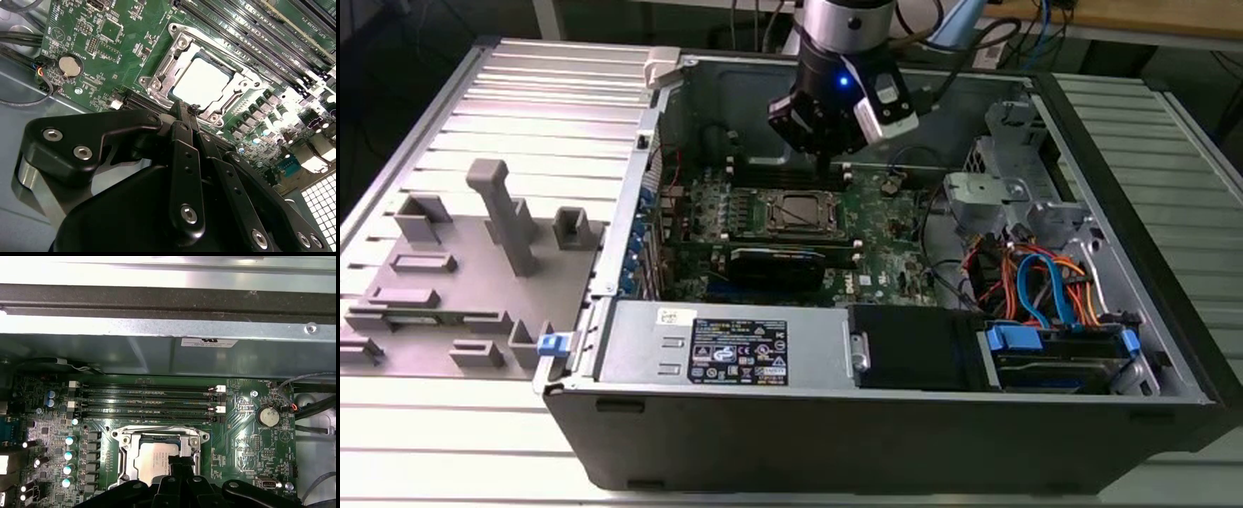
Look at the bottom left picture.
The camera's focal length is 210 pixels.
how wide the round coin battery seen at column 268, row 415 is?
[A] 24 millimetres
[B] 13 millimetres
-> A
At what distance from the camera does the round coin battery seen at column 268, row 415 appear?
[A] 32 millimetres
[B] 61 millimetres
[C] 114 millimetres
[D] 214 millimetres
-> D
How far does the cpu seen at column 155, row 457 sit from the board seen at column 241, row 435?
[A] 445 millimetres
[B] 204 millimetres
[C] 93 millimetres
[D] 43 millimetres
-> C
